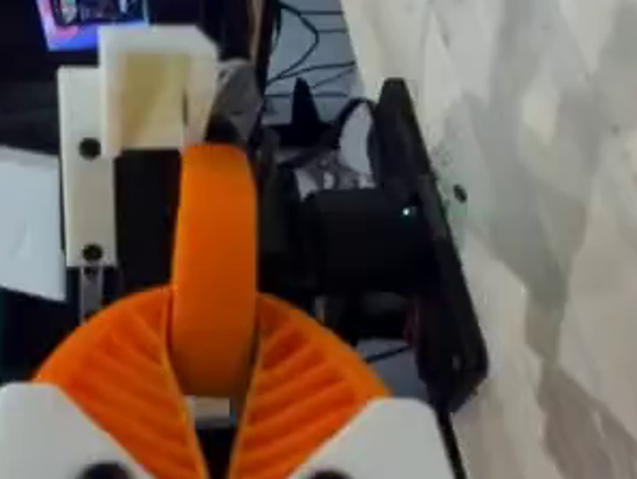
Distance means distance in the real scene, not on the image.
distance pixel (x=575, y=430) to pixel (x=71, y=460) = 23.9 cm
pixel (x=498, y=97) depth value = 37.4 cm
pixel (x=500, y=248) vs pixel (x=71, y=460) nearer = pixel (x=71, y=460)
